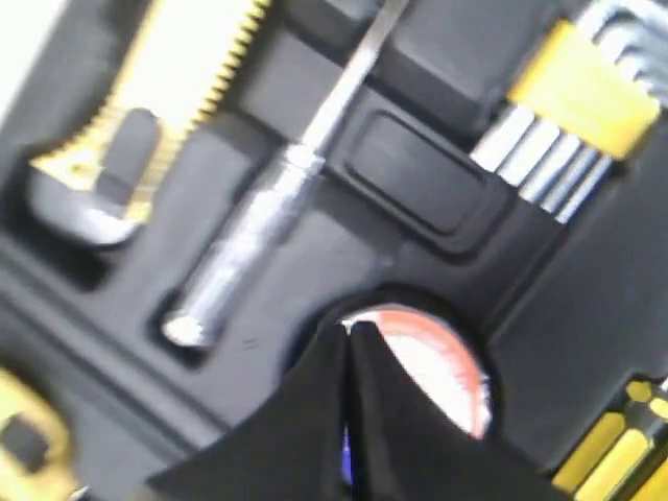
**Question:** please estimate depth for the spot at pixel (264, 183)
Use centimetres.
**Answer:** 15.2 cm

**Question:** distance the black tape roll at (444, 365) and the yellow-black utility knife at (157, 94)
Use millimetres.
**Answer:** 115 mm

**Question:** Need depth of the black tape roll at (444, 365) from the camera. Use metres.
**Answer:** 0.141 m

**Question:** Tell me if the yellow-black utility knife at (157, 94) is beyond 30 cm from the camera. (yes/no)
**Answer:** no

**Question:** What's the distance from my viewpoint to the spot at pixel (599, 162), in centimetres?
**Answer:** 14.0 cm

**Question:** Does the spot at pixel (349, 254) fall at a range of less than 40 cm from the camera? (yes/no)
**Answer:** yes

